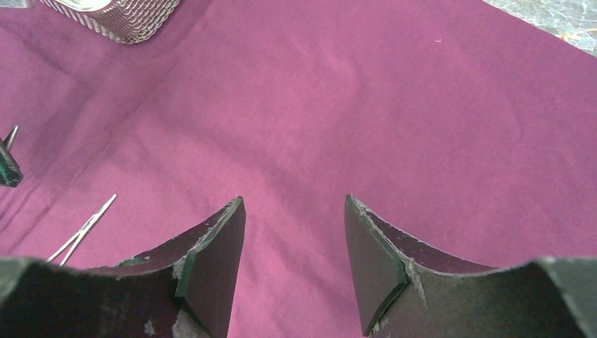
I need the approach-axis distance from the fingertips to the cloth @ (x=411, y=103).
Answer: The cloth @ (x=411, y=103): 5.6 inches.
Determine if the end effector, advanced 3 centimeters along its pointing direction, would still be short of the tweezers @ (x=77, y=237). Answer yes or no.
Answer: yes
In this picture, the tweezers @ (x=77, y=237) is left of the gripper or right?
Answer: Confirmed: left.
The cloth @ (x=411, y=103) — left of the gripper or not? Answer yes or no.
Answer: no
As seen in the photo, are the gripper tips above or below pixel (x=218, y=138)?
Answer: In the photo, the gripper tips are below pixel (x=218, y=138).
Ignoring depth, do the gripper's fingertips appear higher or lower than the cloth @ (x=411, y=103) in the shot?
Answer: The gripper's fingertips are lower in the shot.
